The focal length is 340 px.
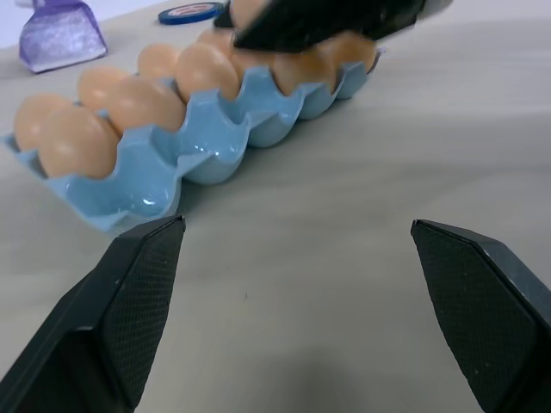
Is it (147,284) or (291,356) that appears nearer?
(147,284)

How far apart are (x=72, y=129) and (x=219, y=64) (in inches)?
3.72

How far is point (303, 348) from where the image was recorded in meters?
0.11

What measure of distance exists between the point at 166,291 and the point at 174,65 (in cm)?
19.9

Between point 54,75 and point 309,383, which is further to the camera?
point 54,75

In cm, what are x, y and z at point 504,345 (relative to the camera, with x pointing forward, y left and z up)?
(6.4, -4.4, -2.6)

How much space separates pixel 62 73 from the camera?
428 millimetres

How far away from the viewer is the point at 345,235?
156 mm

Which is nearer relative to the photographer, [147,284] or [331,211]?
[147,284]

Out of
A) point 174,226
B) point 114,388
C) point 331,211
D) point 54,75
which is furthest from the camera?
point 54,75

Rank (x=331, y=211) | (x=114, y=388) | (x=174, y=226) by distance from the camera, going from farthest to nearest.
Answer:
(x=331, y=211)
(x=174, y=226)
(x=114, y=388)

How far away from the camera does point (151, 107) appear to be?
18.9 centimetres

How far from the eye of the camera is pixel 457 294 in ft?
0.26

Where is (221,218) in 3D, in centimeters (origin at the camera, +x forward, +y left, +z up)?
(18.5, 2.9, -0.6)

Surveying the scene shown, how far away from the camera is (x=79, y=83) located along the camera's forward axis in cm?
22.1

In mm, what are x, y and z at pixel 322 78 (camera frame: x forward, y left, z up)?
(213, -31, 82)

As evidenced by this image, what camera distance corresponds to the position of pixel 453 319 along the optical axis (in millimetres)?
80

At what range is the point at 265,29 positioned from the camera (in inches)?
6.98

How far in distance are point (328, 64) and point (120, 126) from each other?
0.437 feet

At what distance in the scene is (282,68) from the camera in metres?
0.21

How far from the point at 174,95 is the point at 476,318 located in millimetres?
189

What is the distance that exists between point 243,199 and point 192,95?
7.1 centimetres

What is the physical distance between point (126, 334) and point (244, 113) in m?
0.17
